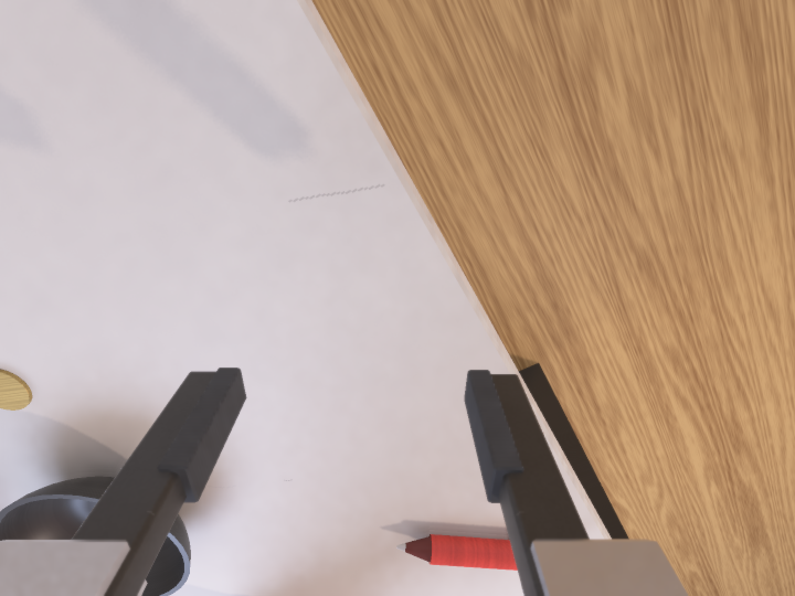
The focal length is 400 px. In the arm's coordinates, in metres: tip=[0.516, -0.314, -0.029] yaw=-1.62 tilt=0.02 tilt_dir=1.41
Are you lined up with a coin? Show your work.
Coin: pixel (13, 392)
Where the gripper would land: (367, 298)
Offset right in the picture: about -0.175 m
Offset up in the picture: about -0.056 m
Picture right, in the arm's axes = (cos(yaw), sin(yaw)) = (cos(-1.62), sin(-1.62)) = (-0.049, -0.999)
Picture up, in the arm's axes = (-sin(yaw), cos(yaw)) = (0.999, -0.049)
Move = offset right * picture right + offset up * picture up = -0.175 * (-0.049, -0.999) + (-0.056) * (0.999, -0.049) = (-0.047, 0.178) m
Goal = tip + move = (0.516, -0.314) + (-0.047, 0.178) = (0.469, -0.136) m
Length of the move = sqrt((-0.047)^2 + 0.178^2) = 0.184 m
Lined up (within 0.02 m)? 0.184 >= 0.02, so no
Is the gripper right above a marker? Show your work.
Marker: pixel (463, 552)
Where the gripper would land: (367, 298)
Offset right in the picture: about 0.057 m
Offset up in the picture: about -0.167 m
Picture right, in the arm's axes = (cos(yaw), sin(yaw)) = (cos(-1.62), sin(-1.62)) = (-0.049, -0.999)
Picture up, in the arm's axes = (-sin(yaw), cos(yaw)) = (0.999, -0.049)
Move = offset right * picture right + offset up * picture up = 0.057 * (-0.049, -0.999) + (-0.167) * (0.999, -0.049) = (-0.170, -0.049) m
Goal = tip + move = (0.516, -0.314) + (-0.170, -0.049) = (0.346, -0.363) m
Length of the move = sqrt((-0.170)^2 + (-0.049)^2) = 0.177 m
Lined up (within 0.02 m)? 0.177 >= 0.02, so no
